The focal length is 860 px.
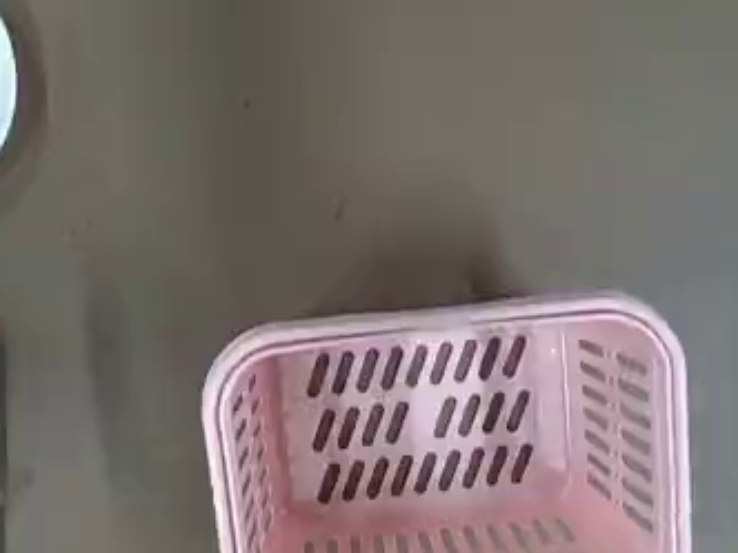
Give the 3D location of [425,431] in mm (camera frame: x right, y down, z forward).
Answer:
(42, 117, 642)

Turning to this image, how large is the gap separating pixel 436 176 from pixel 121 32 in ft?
0.797

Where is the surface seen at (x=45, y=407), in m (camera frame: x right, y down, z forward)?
(-0.240, 0.098, 0.623)

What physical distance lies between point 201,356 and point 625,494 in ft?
1.020

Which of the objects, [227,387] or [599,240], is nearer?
[227,387]

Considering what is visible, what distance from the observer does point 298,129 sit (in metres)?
0.618

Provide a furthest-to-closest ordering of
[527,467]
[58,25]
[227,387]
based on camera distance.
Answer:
1. [527,467]
2. [58,25]
3. [227,387]

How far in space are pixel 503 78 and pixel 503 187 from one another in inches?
2.99

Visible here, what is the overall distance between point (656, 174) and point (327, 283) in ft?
0.819

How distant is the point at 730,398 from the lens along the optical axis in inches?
25.66

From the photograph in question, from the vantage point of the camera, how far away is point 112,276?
2.028 feet

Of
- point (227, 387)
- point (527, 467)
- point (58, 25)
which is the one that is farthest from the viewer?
point (527, 467)

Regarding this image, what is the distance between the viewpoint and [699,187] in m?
0.638

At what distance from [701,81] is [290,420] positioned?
38.4cm

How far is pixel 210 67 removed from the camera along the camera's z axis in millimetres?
611

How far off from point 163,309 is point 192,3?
0.216 m

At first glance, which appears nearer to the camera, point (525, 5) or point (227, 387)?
point (227, 387)

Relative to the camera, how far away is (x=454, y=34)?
61.9 centimetres

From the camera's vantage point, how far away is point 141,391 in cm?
62.6

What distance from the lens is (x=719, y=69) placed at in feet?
2.073

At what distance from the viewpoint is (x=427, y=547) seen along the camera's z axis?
1.971ft

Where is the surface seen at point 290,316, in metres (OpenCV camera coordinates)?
(-0.058, 0.030, 0.628)
